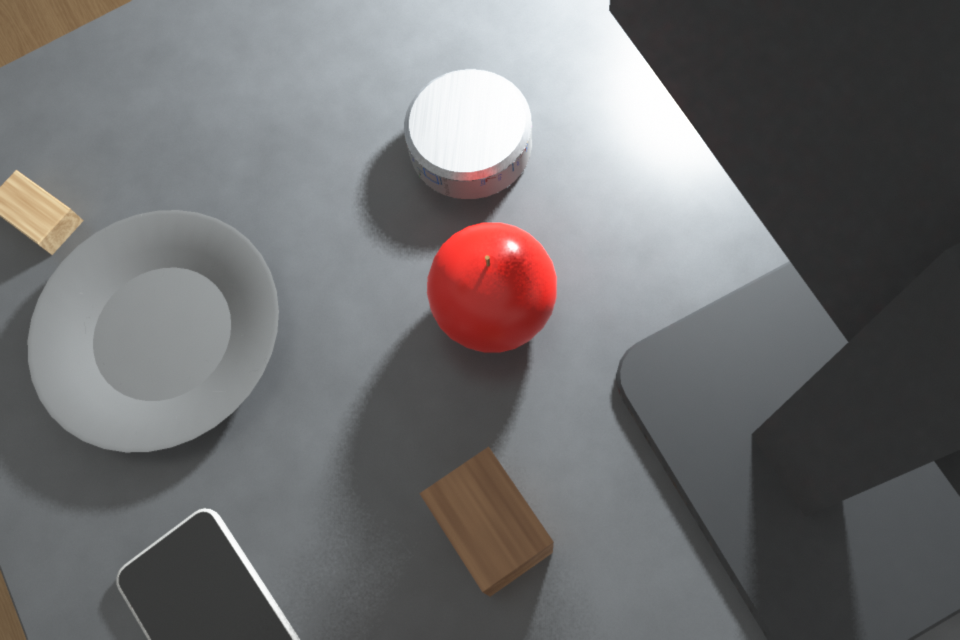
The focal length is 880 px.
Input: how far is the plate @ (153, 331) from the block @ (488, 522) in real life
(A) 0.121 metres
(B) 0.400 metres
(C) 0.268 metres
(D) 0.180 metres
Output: C
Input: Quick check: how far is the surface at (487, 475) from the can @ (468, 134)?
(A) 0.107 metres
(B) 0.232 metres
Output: B
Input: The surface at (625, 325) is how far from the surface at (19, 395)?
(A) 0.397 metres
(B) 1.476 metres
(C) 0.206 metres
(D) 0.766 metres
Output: A
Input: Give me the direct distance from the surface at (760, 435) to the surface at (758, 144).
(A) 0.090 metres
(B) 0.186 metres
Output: B
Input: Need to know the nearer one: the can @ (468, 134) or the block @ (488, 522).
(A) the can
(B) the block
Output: B
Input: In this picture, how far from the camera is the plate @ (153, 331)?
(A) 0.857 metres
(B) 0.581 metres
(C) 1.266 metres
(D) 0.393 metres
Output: B
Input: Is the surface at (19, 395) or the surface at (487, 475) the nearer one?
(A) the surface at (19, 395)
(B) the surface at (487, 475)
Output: B
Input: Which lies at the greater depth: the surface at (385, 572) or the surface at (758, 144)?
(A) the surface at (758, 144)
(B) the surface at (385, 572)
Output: B
